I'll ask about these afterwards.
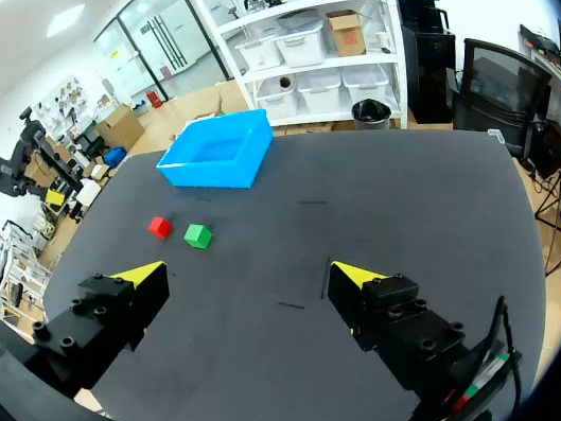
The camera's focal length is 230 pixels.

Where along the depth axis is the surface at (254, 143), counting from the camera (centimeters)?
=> 40.8
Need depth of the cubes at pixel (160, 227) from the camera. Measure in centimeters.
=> 38.9
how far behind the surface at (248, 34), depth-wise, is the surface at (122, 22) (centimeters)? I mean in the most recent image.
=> 68.1
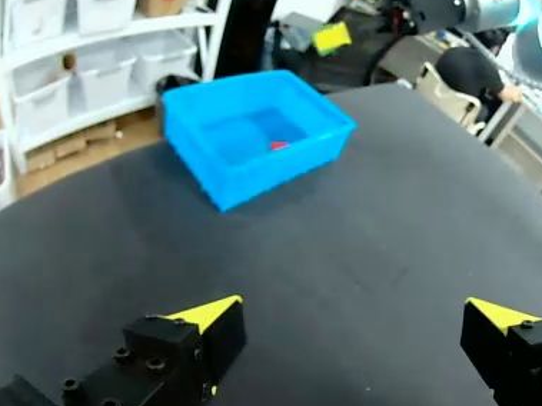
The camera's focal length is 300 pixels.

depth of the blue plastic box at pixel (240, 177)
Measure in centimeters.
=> 32.7
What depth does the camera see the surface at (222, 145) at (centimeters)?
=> 42.7
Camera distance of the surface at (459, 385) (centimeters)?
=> 24.8
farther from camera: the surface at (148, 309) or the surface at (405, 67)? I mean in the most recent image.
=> surface at (405, 67)
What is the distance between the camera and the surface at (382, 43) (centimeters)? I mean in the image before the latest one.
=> 101.7
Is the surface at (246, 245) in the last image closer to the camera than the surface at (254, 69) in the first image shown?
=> yes
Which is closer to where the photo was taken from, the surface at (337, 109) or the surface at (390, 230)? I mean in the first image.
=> surface at (390, 230)
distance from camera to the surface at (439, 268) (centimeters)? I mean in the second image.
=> 36.3
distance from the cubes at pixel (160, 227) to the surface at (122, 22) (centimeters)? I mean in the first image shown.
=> 452.8
